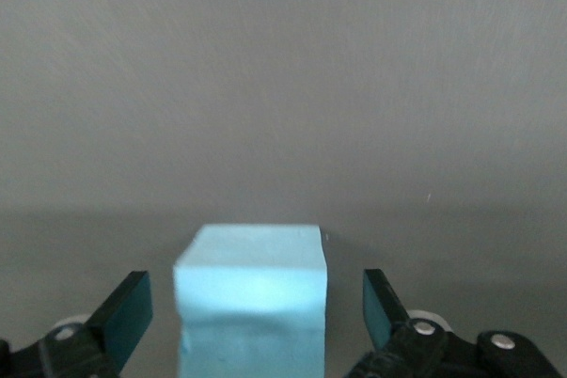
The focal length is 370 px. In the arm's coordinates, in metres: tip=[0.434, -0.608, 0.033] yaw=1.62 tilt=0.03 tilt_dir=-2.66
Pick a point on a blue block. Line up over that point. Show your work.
Blue block: pixel (250, 283)
Going straight down, the gripper lands at: (258, 294)
Gap right in the image ≈ 0.000 m
Gap up in the image ≈ 0.017 m
Image right, in the arm's axes = (cos(yaw), sin(yaw)) = (cos(1.62), sin(1.62)) = (-0.049, 0.999)
Image up, in the arm's axes = (-sin(yaw), cos(yaw)) = (-0.999, -0.049)
Move = gap right · image right + gap up · image up = 0.000 · (-0.049, 0.999) + 0.017 · (-0.999, -0.049) = (-0.017, -0.001) m
New position = tip + move = (0.434, -0.608) + (-0.017, -0.001) = (0.417, -0.609) m
Length of the move = √((-0.017)² + (-0.001)²) = 0.017 m
Already lined up (within 0.02 m)? 0.017 < 0.02, so yes
